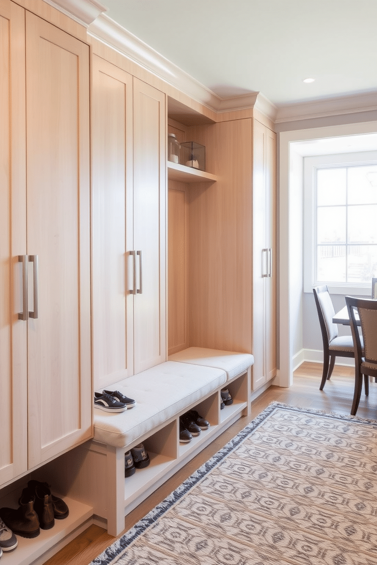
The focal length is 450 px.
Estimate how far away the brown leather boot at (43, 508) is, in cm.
193.1
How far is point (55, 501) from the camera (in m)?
2.016
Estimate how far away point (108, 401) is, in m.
2.227
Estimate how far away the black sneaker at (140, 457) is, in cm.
242.2
